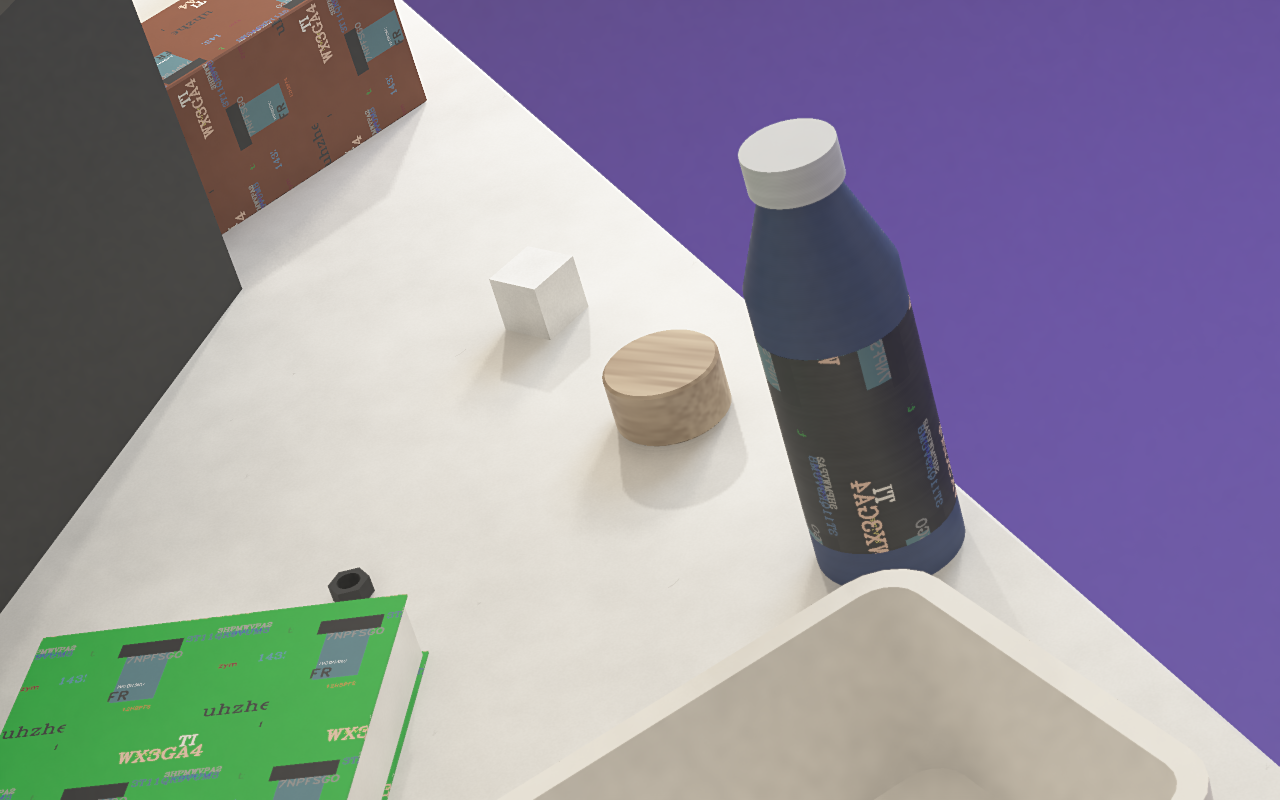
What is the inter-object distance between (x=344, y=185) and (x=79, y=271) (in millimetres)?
180

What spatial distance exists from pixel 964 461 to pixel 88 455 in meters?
1.046

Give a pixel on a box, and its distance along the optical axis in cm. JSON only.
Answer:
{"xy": [279, 89], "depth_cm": 129.9}

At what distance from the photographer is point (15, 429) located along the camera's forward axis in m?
1.119

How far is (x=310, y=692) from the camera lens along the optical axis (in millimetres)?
984

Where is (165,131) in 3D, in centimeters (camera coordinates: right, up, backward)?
(-18.3, 10.3, -120.8)

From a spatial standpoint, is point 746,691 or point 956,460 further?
point 956,460

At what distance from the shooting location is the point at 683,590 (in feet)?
3.349

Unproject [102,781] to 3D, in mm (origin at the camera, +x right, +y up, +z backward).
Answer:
(-167, -118, -973)

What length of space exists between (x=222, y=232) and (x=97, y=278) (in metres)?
0.139

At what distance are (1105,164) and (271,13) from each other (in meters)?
1.200

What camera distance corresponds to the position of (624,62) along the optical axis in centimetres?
272.1

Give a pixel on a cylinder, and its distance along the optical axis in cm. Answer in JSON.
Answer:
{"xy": [667, 387], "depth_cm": 108.1}

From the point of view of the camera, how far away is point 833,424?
3.147ft

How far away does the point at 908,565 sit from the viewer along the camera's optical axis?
989 mm

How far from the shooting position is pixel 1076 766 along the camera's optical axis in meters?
0.838

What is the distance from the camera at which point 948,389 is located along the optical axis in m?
2.191

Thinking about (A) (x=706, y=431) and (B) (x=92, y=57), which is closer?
(A) (x=706, y=431)

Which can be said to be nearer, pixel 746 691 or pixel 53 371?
pixel 746 691
